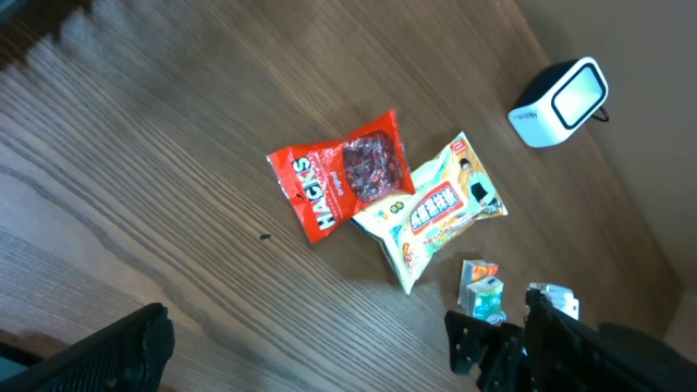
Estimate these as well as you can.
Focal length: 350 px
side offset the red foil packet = left by 13 millimeters
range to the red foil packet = 410 millimeters
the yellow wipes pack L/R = right
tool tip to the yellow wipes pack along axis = 339 millimeters
